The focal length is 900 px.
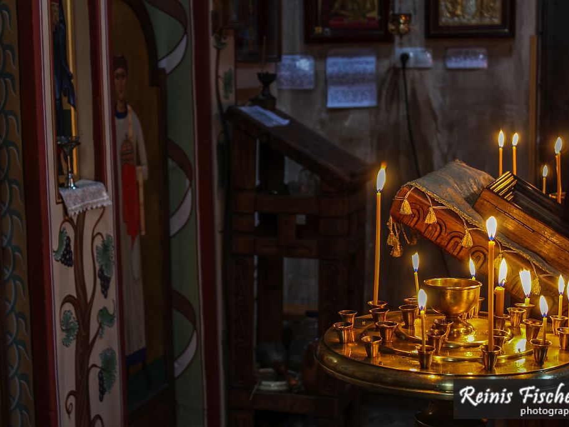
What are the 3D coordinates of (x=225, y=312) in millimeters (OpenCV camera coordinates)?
(-316, 525, 4768)

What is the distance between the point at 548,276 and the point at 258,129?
7.01 ft

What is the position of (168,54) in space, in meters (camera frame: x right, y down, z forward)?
(-0.58, -0.80, 4.48)

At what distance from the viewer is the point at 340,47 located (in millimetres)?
6092

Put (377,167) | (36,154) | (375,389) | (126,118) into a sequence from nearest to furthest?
(375,389) → (36,154) → (126,118) → (377,167)

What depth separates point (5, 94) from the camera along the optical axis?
310 cm

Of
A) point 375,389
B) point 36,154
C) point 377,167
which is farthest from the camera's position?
point 377,167

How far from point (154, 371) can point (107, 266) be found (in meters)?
1.03

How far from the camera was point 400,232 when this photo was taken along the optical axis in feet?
9.26

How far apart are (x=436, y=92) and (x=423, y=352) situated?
4.15 metres

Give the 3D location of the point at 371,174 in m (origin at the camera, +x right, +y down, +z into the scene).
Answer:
(0.47, -0.21, 4.85)

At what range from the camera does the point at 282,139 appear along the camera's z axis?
435 cm

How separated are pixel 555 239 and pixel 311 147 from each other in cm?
202

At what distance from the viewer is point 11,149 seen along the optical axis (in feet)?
10.2

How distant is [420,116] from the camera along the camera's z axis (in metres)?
6.05

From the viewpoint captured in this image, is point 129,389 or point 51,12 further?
point 129,389

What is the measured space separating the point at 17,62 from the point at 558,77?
3801 millimetres

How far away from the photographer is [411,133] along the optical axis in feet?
19.9

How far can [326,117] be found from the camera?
6143 mm

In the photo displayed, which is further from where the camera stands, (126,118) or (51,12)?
(126,118)

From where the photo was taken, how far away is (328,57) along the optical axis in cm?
609

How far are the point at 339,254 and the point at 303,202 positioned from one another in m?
0.31

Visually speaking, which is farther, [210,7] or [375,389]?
[210,7]
